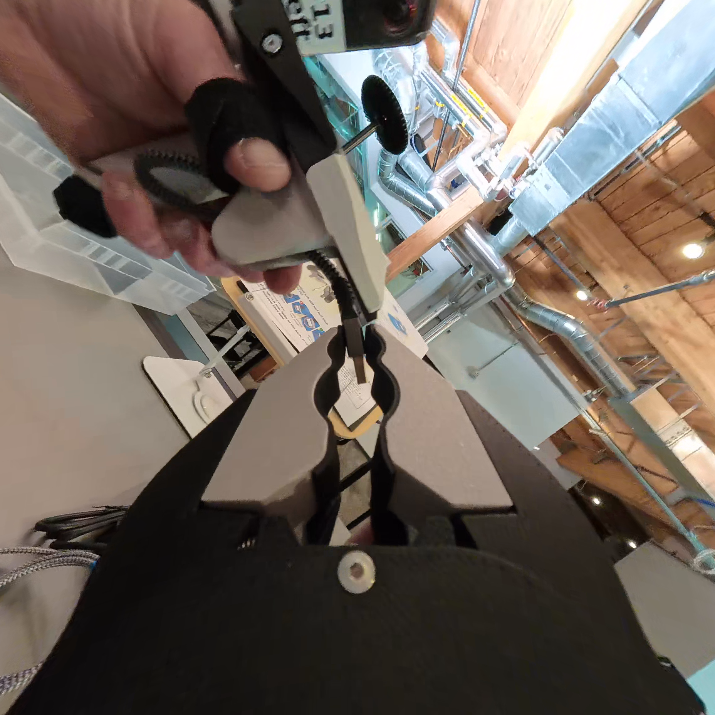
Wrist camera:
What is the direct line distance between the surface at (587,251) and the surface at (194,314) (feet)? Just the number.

11.6

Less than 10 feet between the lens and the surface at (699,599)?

Nope

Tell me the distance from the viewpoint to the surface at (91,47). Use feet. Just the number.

0.4

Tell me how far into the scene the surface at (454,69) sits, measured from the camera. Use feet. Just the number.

8.8

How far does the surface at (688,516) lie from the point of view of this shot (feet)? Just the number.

13.8

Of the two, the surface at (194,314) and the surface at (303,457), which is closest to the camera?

surface at (303,457)

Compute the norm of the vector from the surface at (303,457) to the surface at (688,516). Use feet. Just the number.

21.1

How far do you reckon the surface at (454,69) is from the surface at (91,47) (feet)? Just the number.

11.9

